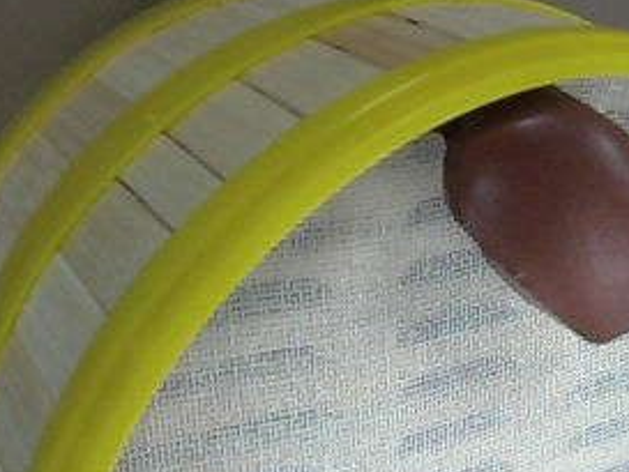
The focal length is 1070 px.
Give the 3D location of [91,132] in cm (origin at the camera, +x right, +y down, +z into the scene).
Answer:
(-4.7, -2.2, 23.7)

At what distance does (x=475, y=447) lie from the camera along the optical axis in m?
0.26

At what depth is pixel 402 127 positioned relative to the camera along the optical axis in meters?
0.18

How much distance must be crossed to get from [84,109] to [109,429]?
0.318 ft

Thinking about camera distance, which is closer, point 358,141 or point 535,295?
point 358,141

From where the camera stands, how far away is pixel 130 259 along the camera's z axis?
190 millimetres

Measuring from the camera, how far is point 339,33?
8.53 inches

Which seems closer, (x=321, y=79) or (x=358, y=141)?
(x=358, y=141)

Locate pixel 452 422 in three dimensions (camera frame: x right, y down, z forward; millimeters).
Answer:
(33, 44, 253)

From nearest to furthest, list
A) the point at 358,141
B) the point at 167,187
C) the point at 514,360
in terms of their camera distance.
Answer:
the point at 358,141 < the point at 167,187 < the point at 514,360

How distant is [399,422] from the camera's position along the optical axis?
0.25 meters

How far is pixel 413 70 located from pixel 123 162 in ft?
0.20

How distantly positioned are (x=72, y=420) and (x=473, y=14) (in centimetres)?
11.0

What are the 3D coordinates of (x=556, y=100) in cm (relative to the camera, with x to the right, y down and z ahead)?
(4.6, -2.6, 20.1)

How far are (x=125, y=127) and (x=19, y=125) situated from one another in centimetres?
6.1

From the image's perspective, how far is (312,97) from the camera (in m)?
0.19

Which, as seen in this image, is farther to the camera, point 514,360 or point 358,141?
point 514,360

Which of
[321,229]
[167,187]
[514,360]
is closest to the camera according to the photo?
[167,187]

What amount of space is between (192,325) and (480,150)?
6.5 centimetres

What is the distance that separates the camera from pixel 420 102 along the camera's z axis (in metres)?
0.18

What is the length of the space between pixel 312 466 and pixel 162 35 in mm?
108

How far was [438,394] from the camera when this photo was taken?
9.76 inches

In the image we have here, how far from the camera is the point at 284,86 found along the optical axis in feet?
0.66
